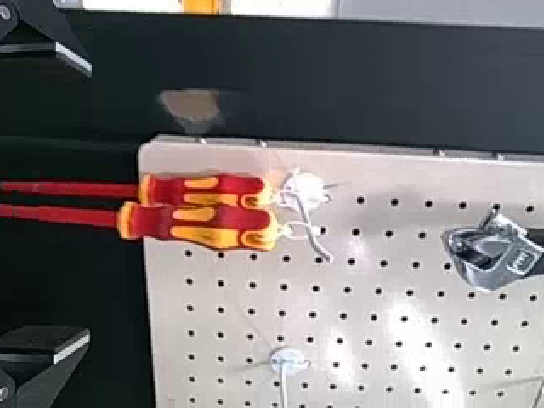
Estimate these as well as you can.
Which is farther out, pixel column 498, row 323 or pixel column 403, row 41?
Pixel column 498, row 323
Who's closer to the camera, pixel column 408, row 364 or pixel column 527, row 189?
Pixel column 527, row 189
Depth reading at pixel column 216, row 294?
342 millimetres
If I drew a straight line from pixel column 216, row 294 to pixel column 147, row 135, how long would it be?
163 millimetres
